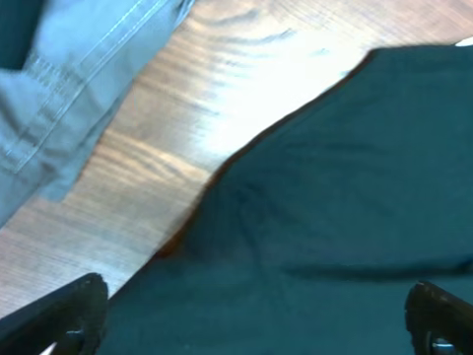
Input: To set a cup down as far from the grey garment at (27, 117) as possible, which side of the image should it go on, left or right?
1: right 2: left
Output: 1: right
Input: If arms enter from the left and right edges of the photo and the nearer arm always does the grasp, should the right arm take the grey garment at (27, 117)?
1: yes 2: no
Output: 2: no
